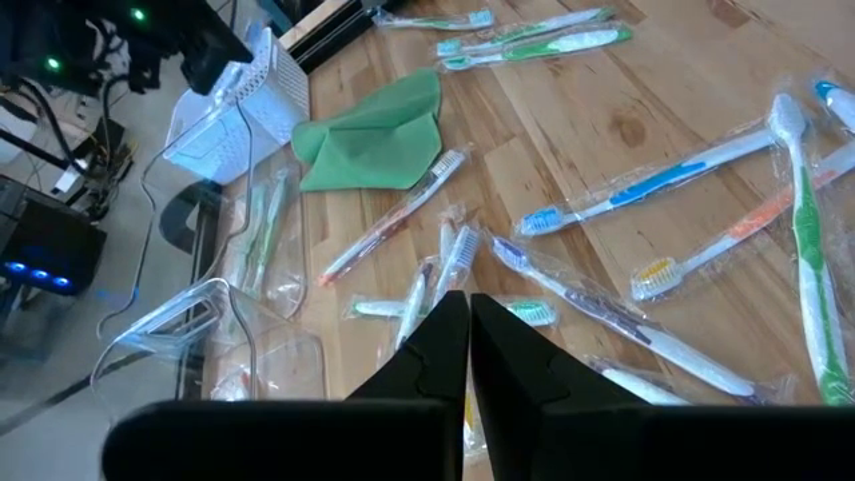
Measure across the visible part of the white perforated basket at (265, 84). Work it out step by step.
Actual span ≈ 20.5 cm
Edges: (178, 163), (298, 68)
Span in the image = √((298 − 178)² + (163 − 68)²) = 153 px
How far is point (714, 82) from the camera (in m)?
0.303
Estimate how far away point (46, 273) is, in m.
2.754
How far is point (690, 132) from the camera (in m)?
0.295
